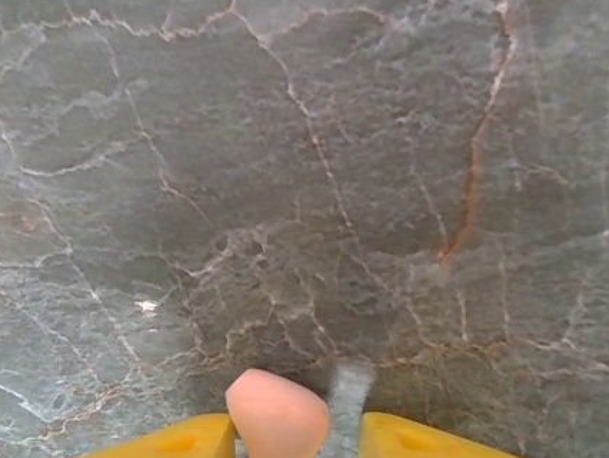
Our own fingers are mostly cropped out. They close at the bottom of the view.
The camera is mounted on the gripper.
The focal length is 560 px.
tool tip to the earbud seen at (279, 417), distance please
A rough figure will do. about 0.01 m
